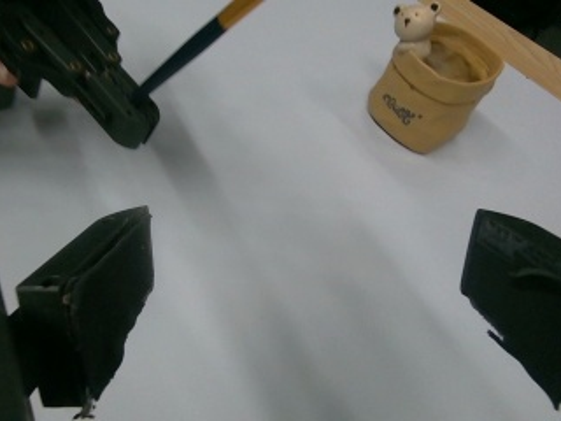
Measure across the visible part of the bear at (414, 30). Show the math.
True size ≈ 2.5 cm
Endpoints: (396, 32), (432, 30)
Size in pixels = sqrt((432 - 396)^2 + (32 - 30)^2) = 36 px
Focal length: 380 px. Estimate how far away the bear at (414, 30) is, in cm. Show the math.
Depth = focal length * true size / size in pixels = 380 * 2.5 / 36 = 26.4 cm
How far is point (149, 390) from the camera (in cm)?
22.1
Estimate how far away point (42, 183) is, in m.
0.297
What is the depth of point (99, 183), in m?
0.299
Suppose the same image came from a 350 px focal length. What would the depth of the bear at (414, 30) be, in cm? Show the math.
Depth = focal length * true size / size in pixels = 350 * 2.5 / 36 = 24.3 cm
